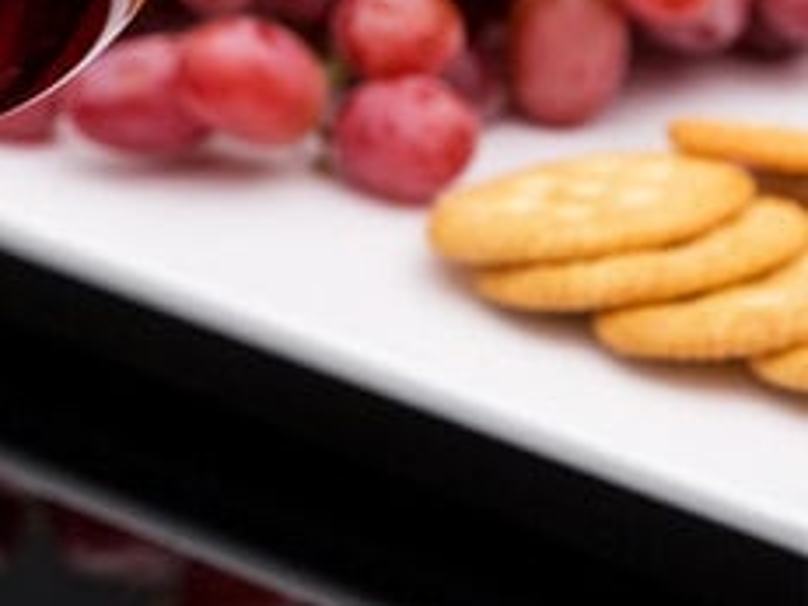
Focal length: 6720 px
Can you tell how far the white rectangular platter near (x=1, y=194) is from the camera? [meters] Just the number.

1.05

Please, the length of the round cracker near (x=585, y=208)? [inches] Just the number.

2

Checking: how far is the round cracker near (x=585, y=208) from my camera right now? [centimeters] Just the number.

99

